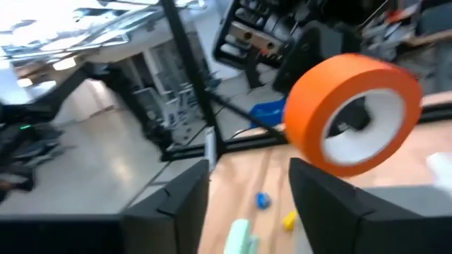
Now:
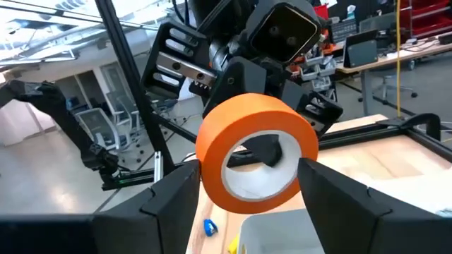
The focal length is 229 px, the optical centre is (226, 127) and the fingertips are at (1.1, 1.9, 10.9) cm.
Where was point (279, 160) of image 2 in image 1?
[368, 124]
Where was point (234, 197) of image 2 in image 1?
[328, 163]
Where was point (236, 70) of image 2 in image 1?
[312, 35]
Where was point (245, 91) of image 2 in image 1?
[324, 57]
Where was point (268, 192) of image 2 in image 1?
[360, 157]
